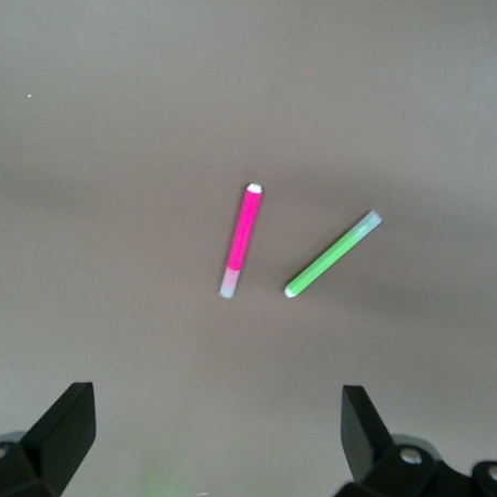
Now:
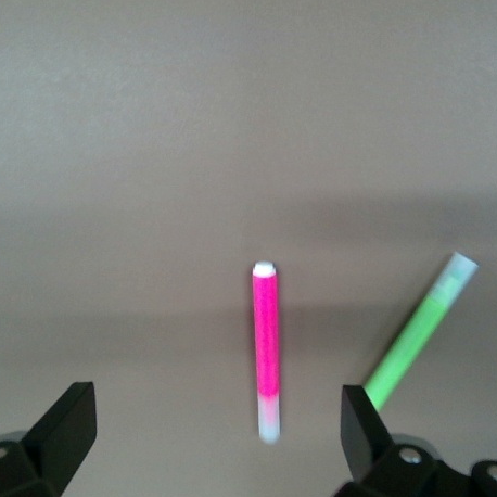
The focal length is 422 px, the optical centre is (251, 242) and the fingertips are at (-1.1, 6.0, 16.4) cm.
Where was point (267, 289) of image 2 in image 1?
[253, 201]
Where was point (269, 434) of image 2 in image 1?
[227, 293]
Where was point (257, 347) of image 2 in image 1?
[235, 236]
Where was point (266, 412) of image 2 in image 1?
[229, 279]
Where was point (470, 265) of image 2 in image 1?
[378, 219]
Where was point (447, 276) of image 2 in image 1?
[363, 223]
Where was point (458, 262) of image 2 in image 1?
[372, 216]
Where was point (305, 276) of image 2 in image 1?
[278, 200]
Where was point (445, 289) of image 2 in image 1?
[359, 230]
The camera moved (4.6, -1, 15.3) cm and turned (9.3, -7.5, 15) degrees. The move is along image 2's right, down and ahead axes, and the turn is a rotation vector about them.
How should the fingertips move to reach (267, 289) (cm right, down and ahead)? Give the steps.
Match in image 1: (253, 201)
Lens distortion: small
Corrected for the turn = (253, 201) rotated by (-9.3, 7.5, -15) degrees = (306, 263)
Shift in x = 306 - 267 = 39 px
Pixels from centre = 306 - 251 = 55 px
Depth = (focal length * move right - pixels from centre * move ahead) / shift = (422 * 4.6 - 55 * 15.3) / 39 = (1941.2 - 841.5) / 39 = 1099.7 / 39 = 28.2 cm
Right of the camera = (x - centre x) * depth / focal length = (267 - 251) * 28.2 / 422 = 1.1 cm
Down from the camera = (y - centre y) * depth / focal length = (289 - 242) * 28.2 / 422 = 3.1 cm
Offset = (right, down, depth) - fingertips = (1.1, 3.1, 28.2) - (-1.1, 6.0, 16.4) = (2.2, -2.9, 11.8) cm
Between the fingers? no
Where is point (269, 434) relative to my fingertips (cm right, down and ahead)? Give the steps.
Match in image 1: (227, 293)
Lens distortion: small
Corrected for the turn = (227, 293) rotated by (-9.3, 7.5, -15) degrees = (306, 361)
Shift in y = 361 - 434 = -73 px
Pixels from centre = 361 - 242 = 119 px
Depth = (focal length * move down - pixels from centre * move ahead) / shift = (422 * (-1) - 119 * 15.3) / (-73) = (-422 - 1820.7) / (-73) = -2242.7 / (-73) = 30.7 cm
Right of the camera ~ 1.4 cm
Down from the camera ~ 14.1 cm
Offset = (right, down, depth) - fingertips = (1.4, 14.1, 30.7) - (-1.1, 6.0, 16.4) = (2.5, 8.1, 14.3) cm
Between the fingers? no
